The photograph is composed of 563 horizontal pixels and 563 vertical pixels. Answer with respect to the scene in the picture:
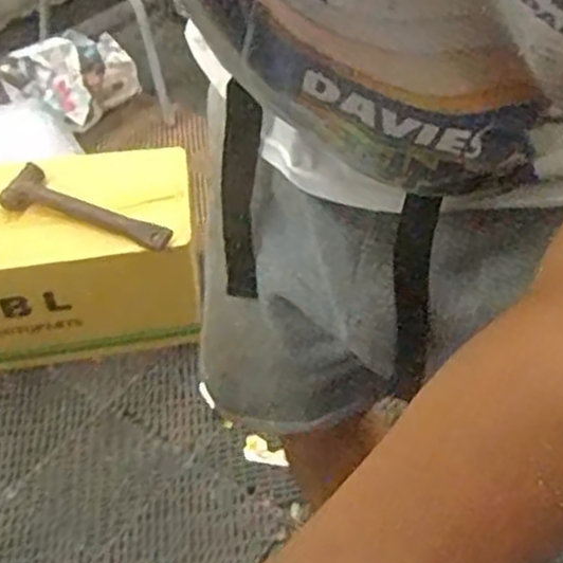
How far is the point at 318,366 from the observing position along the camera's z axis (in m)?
0.682

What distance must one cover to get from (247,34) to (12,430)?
1191 mm

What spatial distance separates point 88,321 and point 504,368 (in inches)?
49.31

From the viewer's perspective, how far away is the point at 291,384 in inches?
28.20

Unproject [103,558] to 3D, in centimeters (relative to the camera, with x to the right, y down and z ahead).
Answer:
(-25.9, 40.6, 122.8)

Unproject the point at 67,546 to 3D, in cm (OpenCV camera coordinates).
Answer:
(-31.4, 39.2, 124.2)

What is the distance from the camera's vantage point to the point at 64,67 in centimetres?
192.2

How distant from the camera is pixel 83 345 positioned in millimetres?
1460

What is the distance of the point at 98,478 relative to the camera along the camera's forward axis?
1.322 meters

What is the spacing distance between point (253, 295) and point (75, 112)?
1447mm

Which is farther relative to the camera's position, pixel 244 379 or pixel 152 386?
pixel 152 386

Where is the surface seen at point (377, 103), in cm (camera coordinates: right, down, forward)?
(3.9, -7.4, 31.9)

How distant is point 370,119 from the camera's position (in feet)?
1.097

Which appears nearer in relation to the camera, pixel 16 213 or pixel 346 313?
pixel 346 313

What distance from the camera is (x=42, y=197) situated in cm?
147.8

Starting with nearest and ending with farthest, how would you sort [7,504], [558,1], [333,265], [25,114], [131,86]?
[558,1] → [333,265] → [7,504] → [25,114] → [131,86]

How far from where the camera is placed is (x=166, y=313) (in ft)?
4.953

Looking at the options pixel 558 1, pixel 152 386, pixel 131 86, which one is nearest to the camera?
pixel 558 1

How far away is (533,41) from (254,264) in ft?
1.268

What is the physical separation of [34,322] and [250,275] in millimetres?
860

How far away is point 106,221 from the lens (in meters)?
1.409

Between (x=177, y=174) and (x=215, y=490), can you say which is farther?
(x=177, y=174)
